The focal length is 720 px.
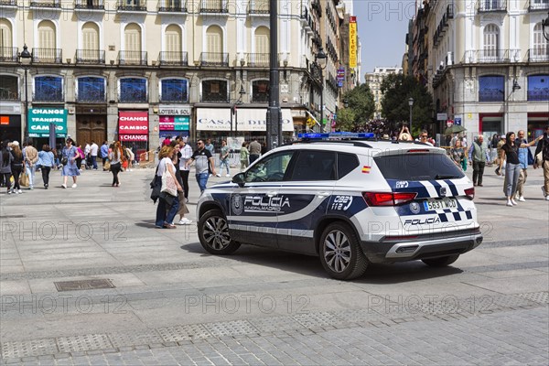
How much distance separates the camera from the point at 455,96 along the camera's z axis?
55.3 metres

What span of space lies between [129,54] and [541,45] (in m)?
30.2

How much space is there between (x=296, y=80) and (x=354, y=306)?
45333 mm

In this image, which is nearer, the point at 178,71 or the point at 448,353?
the point at 448,353

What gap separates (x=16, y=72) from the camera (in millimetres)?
48844

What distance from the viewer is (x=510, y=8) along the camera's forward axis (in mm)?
54438

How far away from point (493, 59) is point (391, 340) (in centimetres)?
5135

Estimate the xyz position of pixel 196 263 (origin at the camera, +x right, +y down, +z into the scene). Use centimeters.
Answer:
(-110, 114, 1021)

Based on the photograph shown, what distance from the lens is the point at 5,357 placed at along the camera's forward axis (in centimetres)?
578

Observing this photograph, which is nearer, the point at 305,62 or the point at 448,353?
the point at 448,353

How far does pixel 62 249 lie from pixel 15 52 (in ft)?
134

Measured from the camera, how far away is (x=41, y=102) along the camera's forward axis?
48.8m

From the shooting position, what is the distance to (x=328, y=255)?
9062 millimetres

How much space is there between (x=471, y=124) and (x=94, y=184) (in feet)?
111

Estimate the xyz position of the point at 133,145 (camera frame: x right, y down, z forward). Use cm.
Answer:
(-978, -263, 5003)

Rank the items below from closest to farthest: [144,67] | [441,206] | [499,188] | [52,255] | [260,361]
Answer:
[260,361]
[441,206]
[52,255]
[499,188]
[144,67]

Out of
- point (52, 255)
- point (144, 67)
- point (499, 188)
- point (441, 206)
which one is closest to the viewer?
point (441, 206)

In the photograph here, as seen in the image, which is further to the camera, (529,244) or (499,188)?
(499,188)

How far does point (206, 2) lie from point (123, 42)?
258 inches

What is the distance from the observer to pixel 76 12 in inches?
1969

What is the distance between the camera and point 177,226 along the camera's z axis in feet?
47.4

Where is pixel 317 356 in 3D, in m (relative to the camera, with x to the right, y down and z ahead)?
(0.35, 1.41, 5.89)

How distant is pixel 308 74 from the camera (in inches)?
2186
